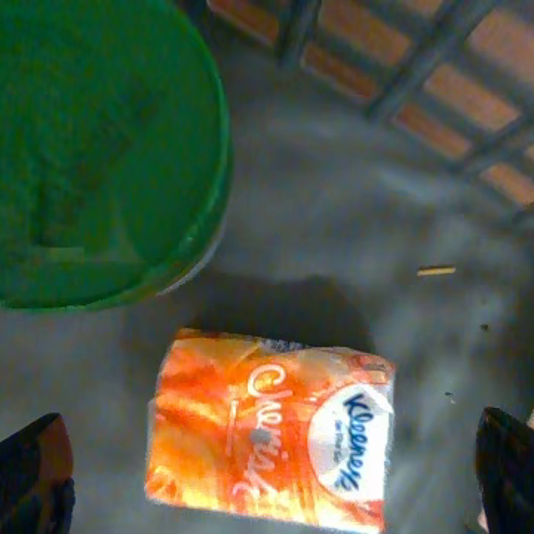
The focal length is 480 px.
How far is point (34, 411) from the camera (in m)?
0.16
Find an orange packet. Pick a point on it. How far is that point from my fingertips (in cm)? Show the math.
Where the fingertips would meet: pixel (271, 438), depth ≈ 9.5 cm
Orange packet: pixel (272, 408), depth ≈ 14.6 cm
Ahead = object depth - fingertip depth = 14.6 - 9.5 = 5.1 cm
Right of the fingertips ≈ 0.0 cm
Down from the fingertips ≈ 0.9 cm
Total distance = √(ahead² + right² + down²) = √(5.1² + 0.0² + 0.9²) = 5.2 cm
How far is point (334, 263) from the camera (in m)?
0.17
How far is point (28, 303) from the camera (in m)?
0.09
